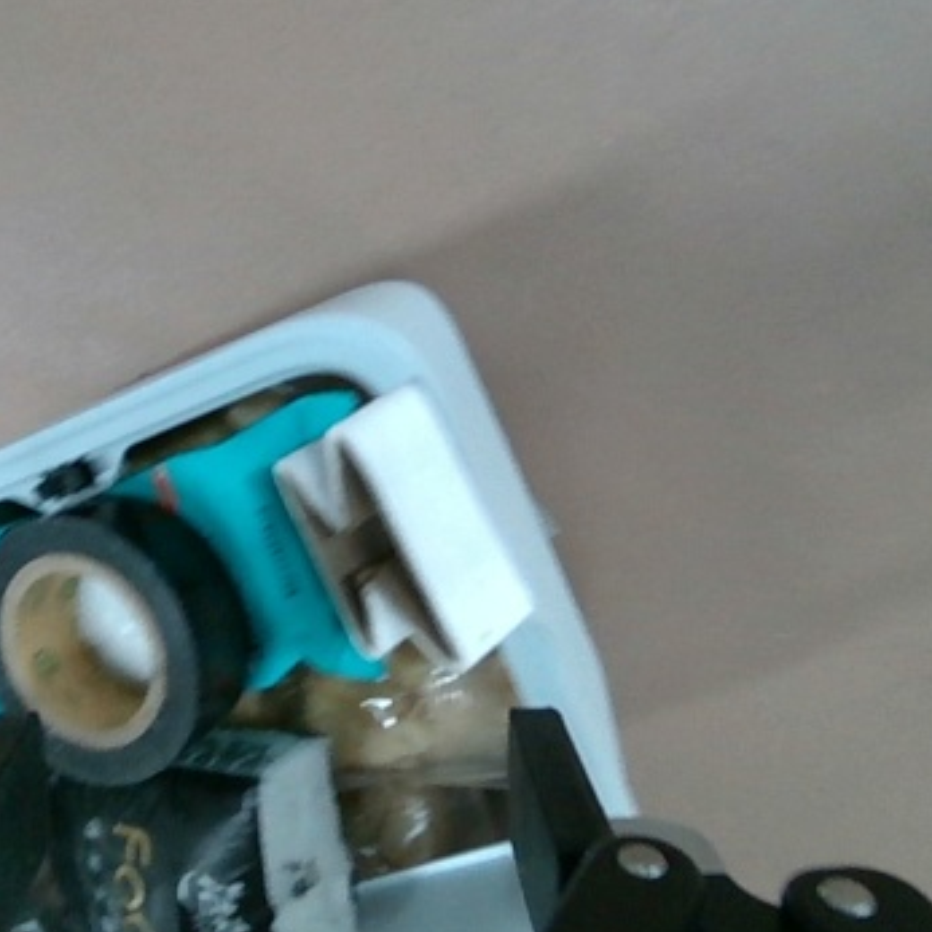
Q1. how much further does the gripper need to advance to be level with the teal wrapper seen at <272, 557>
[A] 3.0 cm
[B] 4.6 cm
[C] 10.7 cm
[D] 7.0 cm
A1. [B] 4.6 cm

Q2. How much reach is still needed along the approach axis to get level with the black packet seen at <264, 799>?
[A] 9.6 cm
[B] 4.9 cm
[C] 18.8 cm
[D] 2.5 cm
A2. [B] 4.9 cm

